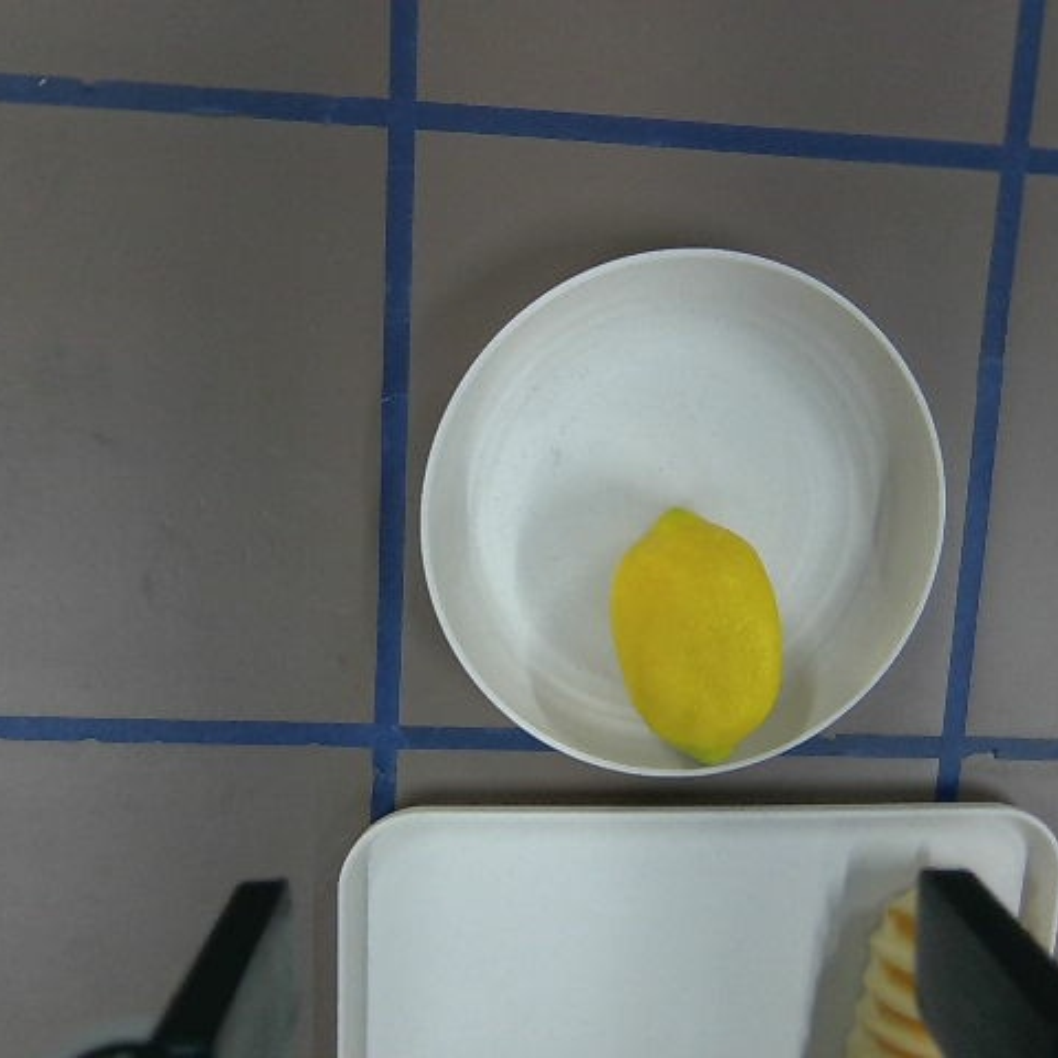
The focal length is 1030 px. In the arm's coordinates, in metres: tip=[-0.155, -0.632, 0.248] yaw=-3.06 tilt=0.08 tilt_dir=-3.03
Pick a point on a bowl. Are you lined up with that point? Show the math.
Bowl: pixel (710, 384)
Spot straight below the gripper: (505, 611)
Error right in the picture ≈ 0.082 m
Error up in the picture ≈ 0.086 m
Picture right, in the arm's axes = (cos(yaw), sin(yaw)) = (cos(-3.06), sin(-3.06)) = (-0.997, -0.082)
Picture up, in the arm's axes = (-sin(yaw), cos(yaw)) = (0.082, -0.997)
Move = error right * picture right + error up * picture up = 0.082 * (-0.997, -0.082) + 0.086 * (0.082, -0.997) = (-0.075, -0.092) m
Goal = tip + move = (-0.155, -0.632) + (-0.075, -0.092) = (-0.230, -0.724) m
Length of the move = sqrt((-0.075)^2 + (-0.092)^2) = 0.119 m
Lined up (within 0.02 m)? 0.119 >= 0.02, so no
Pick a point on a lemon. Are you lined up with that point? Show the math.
Lemon: pixel (697, 629)
Spot straight below the gripper: (505, 611)
Error right in the picture ≈ 0.064 m
Error up in the picture ≈ 0.001 m
Picture right, in the arm's axes = (cos(yaw), sin(yaw)) = (cos(-3.06), sin(-3.06)) = (-0.997, -0.082)
Picture up, in the arm's axes = (-sin(yaw), cos(yaw)) = (0.082, -0.997)
Move = error right * picture right + error up * picture up = 0.064 * (-0.997, -0.082) + 0.001 * (0.082, -0.997) = (-0.064, -0.006) m
Goal = tip + move = (-0.155, -0.632) + (-0.064, -0.006) = (-0.219, -0.638) m
Length of the move = sqrt((-0.064)^2 + (-0.006)^2) = 0.064 m
Lined up (within 0.02 m)? 0.064 >= 0.02, so no
